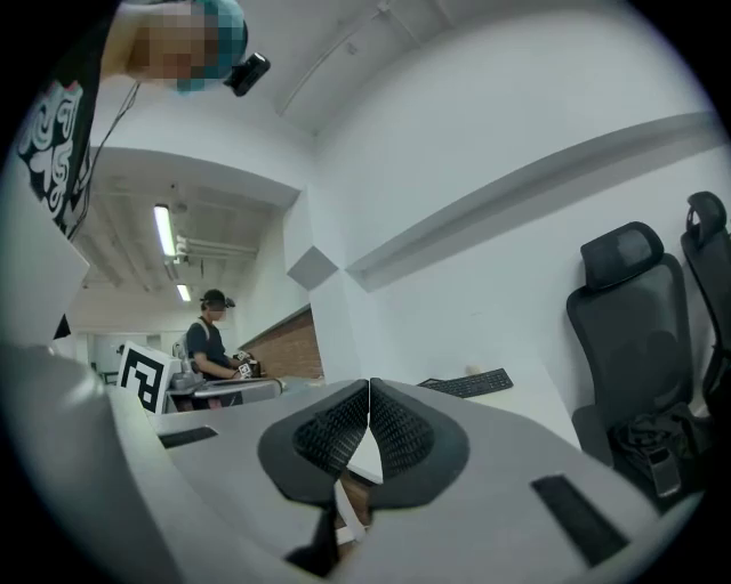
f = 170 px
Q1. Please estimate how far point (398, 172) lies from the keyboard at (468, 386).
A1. 1068 mm

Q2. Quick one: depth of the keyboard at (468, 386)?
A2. Roughly 575 mm.

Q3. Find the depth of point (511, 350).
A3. The depth is 598 mm.

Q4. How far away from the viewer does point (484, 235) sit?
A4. Roughly 690 mm.

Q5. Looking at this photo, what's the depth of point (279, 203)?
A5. It's 1255 mm away.

